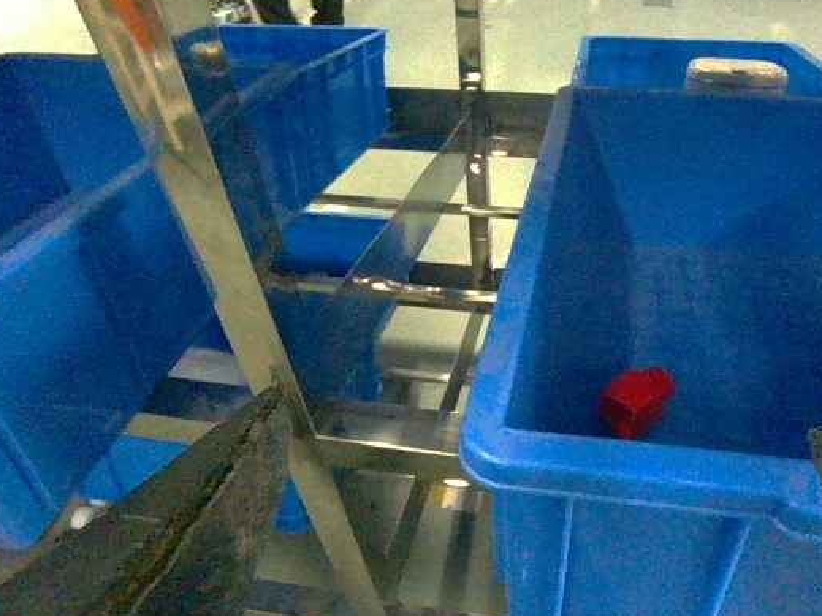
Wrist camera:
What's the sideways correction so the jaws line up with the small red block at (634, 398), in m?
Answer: About 0.087 m right, I think.
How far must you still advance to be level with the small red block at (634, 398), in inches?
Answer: 10.6 in from the fingertips.
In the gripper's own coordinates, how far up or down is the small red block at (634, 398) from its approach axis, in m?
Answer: Move the gripper 0.239 m down.
